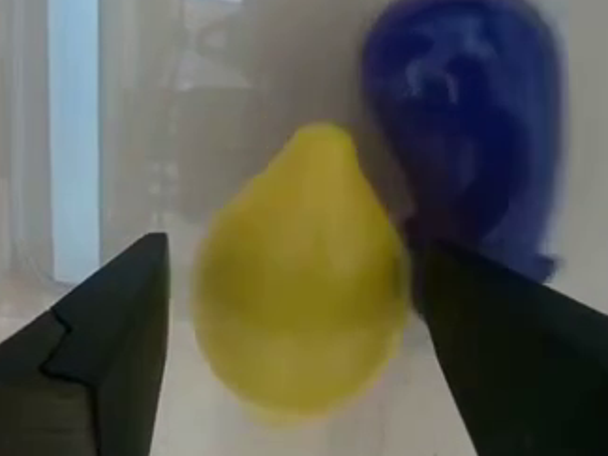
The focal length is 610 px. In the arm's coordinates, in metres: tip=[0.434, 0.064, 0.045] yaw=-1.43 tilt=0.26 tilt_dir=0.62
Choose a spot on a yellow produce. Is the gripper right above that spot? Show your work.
Yellow produce: pixel (299, 276)
Where the gripper would land: (292, 265)
Offset right in the picture ≈ 0.001 m
Offset up in the picture ≈ -0.002 m
Picture right, in the arm's axes = (cos(yaw), sin(yaw)) = (cos(-1.43), sin(-1.43)) = (0.140, -0.990)
Picture up, in the arm's axes = (-sin(yaw), cos(yaw)) = (0.990, 0.140)
Move = offset right × picture right + offset up × picture up = 0.001 × (0.140, -0.990) + (-0.002) × (0.990, 0.140) = (-0.002, -0.001) m
Target = tip + move = (0.434, 0.064) + (-0.002, -0.001) = (0.432, 0.063) m
Length of the move = √((-0.002)² + (-0.001)²) = 0.002 m
Lined up (within 0.02 m)? 0.002 < 0.02, so yes
